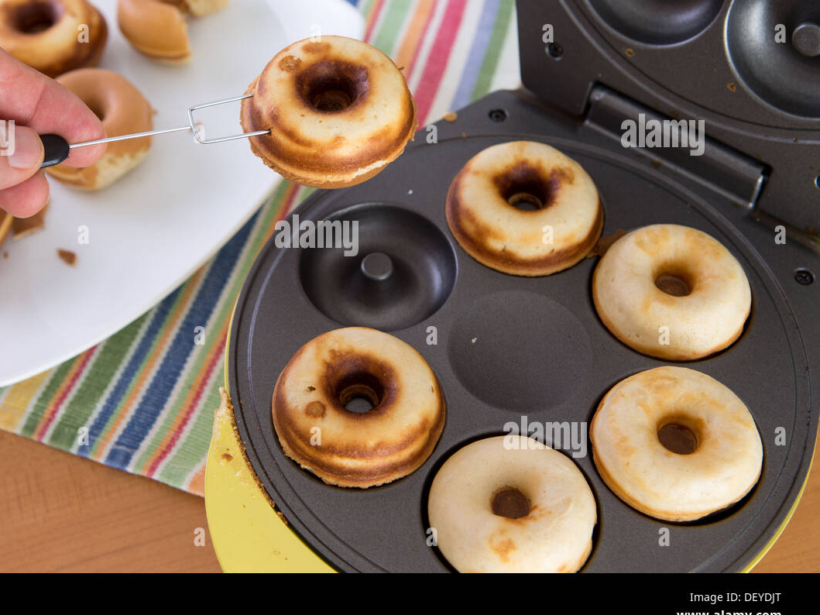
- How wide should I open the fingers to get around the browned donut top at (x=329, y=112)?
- Best guess: 6.6cm.
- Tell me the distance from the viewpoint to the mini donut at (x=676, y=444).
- Roughly 51.3cm from the viewpoint.
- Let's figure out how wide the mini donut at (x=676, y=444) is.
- The mini donut at (x=676, y=444): about 6.4cm.
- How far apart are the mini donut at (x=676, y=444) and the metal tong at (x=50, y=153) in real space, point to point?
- Somewhere around 26.8cm.
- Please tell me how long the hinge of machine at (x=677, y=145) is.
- around 8.0cm
